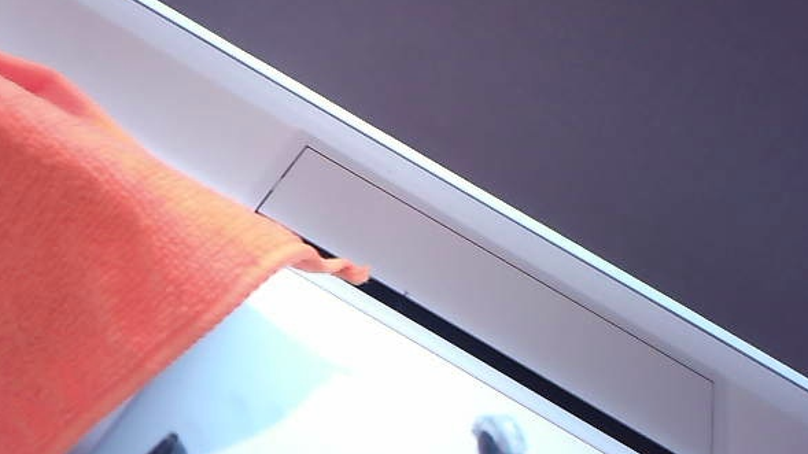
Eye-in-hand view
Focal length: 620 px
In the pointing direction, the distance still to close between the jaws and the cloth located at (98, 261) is 7.2cm.
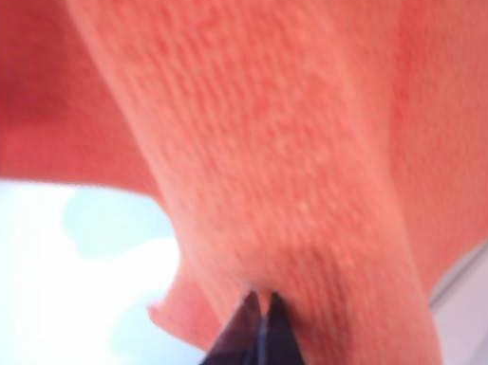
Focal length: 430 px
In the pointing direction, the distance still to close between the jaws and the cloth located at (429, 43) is 5.3cm.
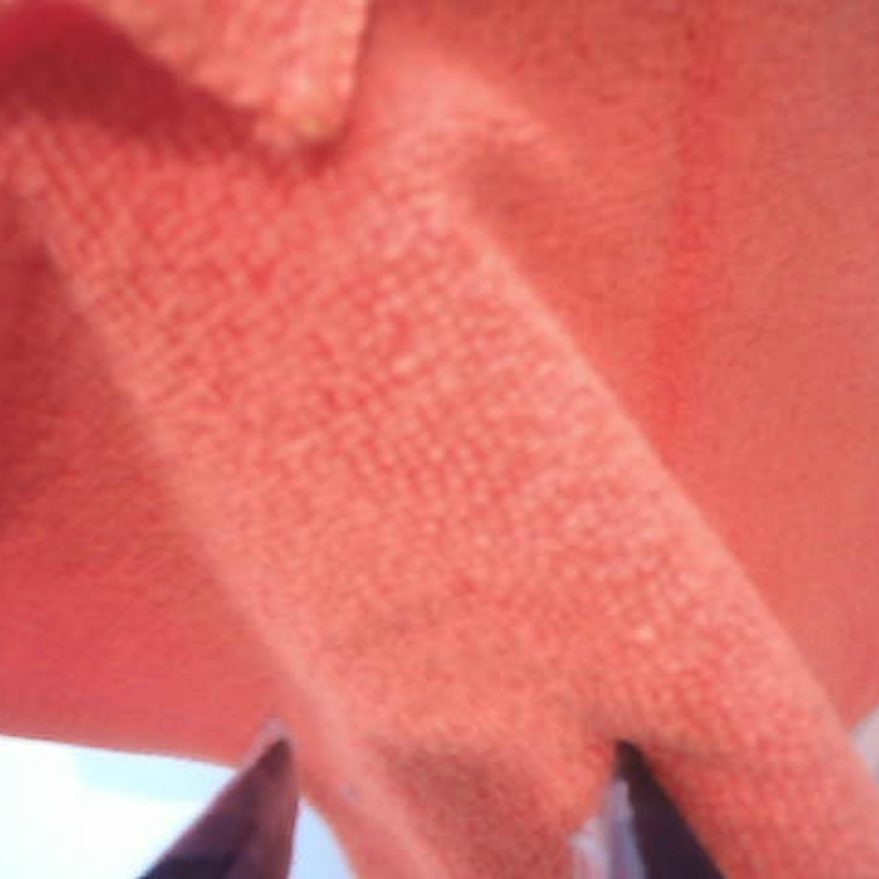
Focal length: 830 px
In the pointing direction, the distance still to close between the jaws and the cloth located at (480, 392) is 0.7cm.
